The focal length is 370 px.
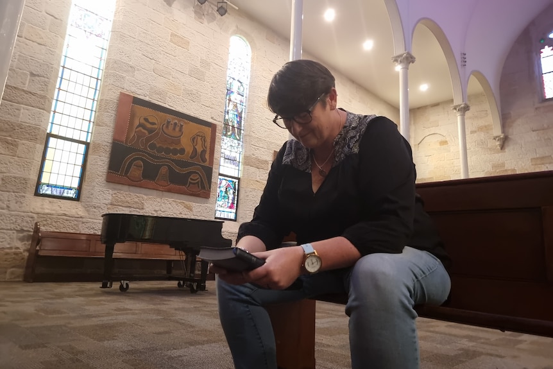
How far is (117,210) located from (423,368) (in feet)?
18.7

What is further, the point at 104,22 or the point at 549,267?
the point at 104,22

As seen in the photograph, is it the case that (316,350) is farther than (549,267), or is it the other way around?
(316,350)

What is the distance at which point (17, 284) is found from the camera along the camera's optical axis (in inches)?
199

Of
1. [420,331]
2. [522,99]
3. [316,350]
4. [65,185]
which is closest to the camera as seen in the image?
[316,350]

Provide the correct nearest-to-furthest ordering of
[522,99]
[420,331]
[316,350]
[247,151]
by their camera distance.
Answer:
[316,350] < [420,331] < [247,151] < [522,99]

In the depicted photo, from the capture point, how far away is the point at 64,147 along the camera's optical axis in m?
6.16

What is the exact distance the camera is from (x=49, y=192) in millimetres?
5922

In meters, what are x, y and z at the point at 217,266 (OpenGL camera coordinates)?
(-0.15, -0.21, -0.94)

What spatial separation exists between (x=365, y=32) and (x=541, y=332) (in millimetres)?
9503

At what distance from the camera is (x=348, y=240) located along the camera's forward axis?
1.00 m

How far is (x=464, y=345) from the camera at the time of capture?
267 centimetres

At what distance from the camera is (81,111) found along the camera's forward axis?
6375 mm

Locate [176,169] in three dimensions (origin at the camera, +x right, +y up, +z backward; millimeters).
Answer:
(-1955, 300, -7168)

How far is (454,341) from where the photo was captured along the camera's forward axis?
2.82 metres

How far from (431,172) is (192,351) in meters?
12.5

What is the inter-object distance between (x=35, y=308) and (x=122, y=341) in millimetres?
1537

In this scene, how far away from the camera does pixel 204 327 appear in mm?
2734

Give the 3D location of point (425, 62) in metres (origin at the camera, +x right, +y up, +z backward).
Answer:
(4.31, 3.54, -10.70)

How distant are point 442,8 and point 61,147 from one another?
849 centimetres

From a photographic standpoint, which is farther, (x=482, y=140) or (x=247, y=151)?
(x=482, y=140)

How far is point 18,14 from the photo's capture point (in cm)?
159

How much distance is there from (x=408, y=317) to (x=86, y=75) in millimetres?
7079
